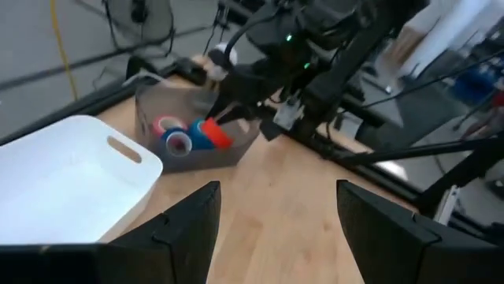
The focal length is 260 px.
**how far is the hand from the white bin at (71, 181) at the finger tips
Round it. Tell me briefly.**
Something like 0.35 m.

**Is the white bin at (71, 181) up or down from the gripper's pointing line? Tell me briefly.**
Move down.

